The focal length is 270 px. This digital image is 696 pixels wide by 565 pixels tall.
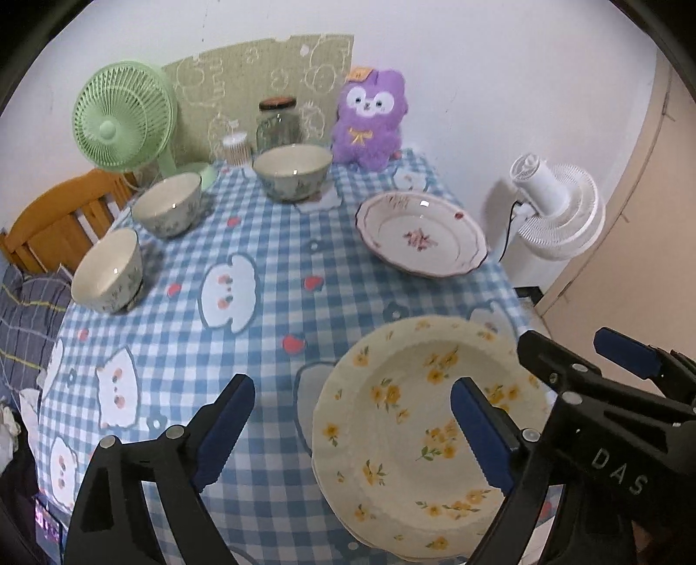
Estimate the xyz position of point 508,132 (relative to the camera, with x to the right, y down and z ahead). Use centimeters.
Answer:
(41.8, -45.7, 51.3)

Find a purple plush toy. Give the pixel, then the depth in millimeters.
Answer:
(370, 122), 406 millimeters

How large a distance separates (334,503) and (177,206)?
0.379 meters

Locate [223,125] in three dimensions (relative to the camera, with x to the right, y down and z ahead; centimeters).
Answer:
(-28.1, -39.2, 44.2)

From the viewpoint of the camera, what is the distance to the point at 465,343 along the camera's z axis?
0.731ft

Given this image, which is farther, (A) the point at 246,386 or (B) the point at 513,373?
(B) the point at 513,373

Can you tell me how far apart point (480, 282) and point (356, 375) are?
0.215 meters

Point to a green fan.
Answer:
[118,122]

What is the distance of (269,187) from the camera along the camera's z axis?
35.1 centimetres

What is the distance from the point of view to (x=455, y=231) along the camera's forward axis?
356mm

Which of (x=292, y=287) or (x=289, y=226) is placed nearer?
(x=292, y=287)

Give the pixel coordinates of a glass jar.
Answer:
(279, 122)

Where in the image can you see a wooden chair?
(57,217)

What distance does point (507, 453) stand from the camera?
62 mm

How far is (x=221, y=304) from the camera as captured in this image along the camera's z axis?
283 mm

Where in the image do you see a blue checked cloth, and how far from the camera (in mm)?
[270, 304], 286 mm

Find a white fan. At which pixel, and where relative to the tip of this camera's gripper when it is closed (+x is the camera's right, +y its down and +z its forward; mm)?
[557, 209], offset (507, -267, 352)

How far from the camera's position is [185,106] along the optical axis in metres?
0.375

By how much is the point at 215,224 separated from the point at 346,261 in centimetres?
22.4

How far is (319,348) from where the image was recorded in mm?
257

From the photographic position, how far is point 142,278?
0.894 ft

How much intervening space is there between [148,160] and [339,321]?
0.425 m

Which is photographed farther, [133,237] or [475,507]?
[133,237]
